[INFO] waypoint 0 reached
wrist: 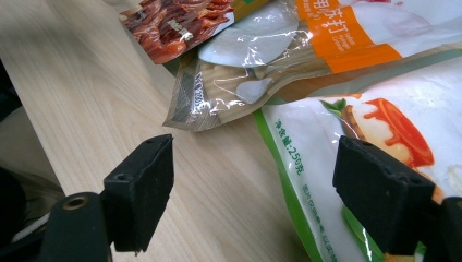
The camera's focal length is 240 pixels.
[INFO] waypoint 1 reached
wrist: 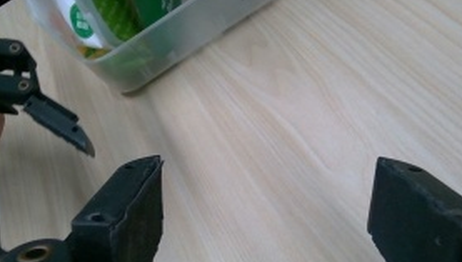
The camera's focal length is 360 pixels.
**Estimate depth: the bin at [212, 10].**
Roughly 11.5 in.

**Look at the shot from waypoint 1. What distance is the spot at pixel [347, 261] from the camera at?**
Roughly 7.5 in.

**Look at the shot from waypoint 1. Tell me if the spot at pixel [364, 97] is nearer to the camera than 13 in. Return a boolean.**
True

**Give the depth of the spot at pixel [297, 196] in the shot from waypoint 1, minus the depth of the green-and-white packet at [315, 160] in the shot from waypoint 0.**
3.7 in.

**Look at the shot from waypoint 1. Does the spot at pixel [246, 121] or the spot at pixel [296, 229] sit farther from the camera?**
The spot at pixel [246, 121].

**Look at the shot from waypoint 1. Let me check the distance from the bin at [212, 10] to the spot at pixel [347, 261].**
Roughly 8.2 in.

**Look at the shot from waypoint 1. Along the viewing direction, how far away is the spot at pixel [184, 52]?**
Roughly 12.1 in.

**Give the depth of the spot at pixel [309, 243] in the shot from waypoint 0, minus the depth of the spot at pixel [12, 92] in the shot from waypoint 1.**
-2.8 in.

